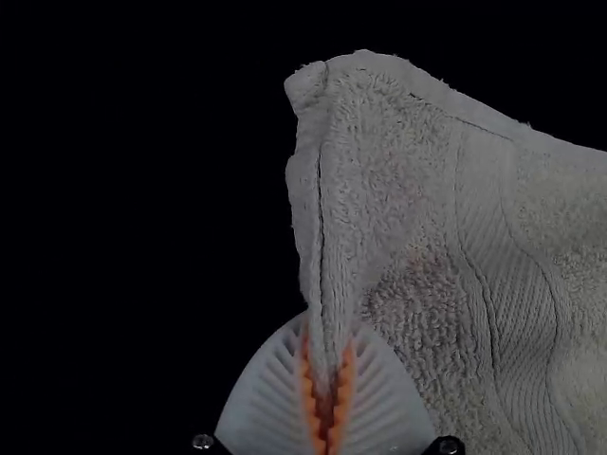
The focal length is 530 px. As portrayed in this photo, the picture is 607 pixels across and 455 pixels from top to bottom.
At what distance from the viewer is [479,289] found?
0.528ft

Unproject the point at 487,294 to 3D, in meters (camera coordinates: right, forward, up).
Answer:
(0.050, 0.161, -0.018)

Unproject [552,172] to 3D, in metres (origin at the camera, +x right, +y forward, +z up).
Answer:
(0.080, 0.173, 0.023)

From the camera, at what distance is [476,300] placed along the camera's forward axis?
16.0cm

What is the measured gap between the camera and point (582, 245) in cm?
17.0

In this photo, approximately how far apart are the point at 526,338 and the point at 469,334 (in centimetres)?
2.1

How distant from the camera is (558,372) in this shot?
15.6 centimetres

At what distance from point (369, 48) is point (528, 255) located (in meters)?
0.17

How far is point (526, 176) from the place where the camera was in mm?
172

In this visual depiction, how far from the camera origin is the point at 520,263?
6.51 inches

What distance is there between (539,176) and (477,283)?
47 mm

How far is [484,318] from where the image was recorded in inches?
6.23

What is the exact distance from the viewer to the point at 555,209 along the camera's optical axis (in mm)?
171
